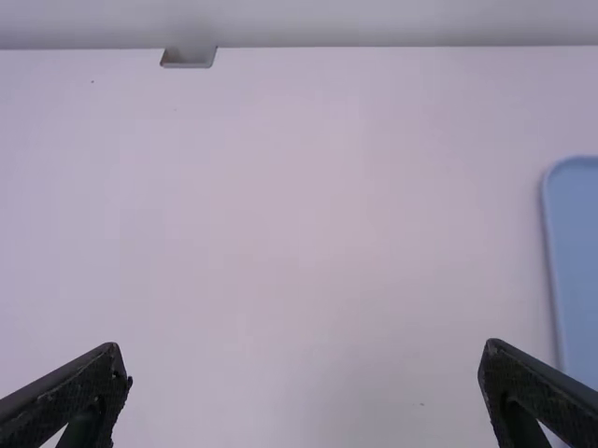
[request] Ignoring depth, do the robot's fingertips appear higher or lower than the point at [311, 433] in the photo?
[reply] Higher
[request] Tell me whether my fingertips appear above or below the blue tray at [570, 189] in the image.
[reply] Below
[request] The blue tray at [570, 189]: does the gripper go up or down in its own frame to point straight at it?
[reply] Down
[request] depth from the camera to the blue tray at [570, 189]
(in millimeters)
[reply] ~303 mm
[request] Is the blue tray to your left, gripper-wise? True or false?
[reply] False
